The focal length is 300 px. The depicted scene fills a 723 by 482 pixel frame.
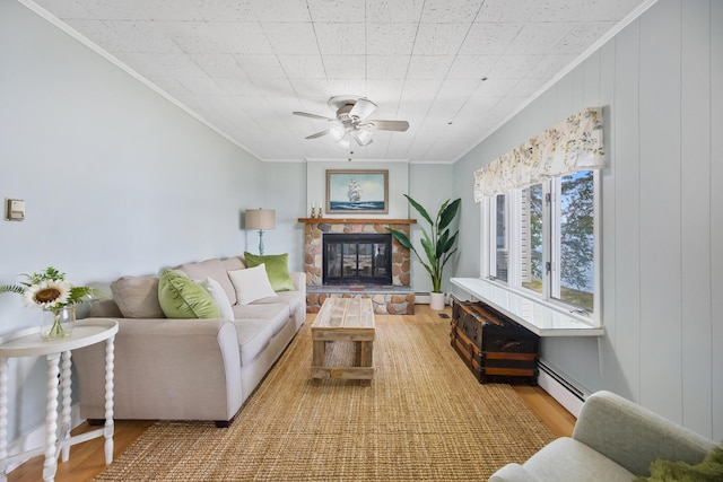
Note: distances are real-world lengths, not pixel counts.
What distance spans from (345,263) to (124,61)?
3732 mm

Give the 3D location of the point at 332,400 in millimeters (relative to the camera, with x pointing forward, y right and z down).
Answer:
(2217, -214, 1181)

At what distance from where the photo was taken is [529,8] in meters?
1.65

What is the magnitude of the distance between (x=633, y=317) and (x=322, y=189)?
14.1 feet

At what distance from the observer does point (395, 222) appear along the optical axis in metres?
5.05

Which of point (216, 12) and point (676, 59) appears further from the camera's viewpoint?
point (216, 12)

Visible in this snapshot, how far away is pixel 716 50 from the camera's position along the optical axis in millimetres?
1271

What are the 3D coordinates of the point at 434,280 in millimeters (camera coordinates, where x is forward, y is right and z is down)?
(4906, 1196, 649)

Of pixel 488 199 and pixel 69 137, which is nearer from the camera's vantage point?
pixel 69 137

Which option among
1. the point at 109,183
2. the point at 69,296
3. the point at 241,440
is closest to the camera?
the point at 69,296

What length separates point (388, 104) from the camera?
289 cm

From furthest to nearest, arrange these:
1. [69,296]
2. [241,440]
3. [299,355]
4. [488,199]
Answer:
[488,199], [299,355], [241,440], [69,296]

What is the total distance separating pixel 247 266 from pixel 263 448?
2.44m

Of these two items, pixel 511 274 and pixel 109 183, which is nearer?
pixel 109 183

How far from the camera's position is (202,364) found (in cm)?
182

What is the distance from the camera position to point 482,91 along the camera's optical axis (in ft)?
8.61

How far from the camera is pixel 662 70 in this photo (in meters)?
1.49

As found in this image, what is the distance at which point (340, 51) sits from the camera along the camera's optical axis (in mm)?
2049

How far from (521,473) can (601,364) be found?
149cm

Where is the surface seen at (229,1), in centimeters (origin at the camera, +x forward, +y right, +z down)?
(162, -72, -130)

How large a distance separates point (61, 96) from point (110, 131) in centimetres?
35

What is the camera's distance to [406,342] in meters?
3.39

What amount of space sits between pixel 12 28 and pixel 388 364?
333 centimetres
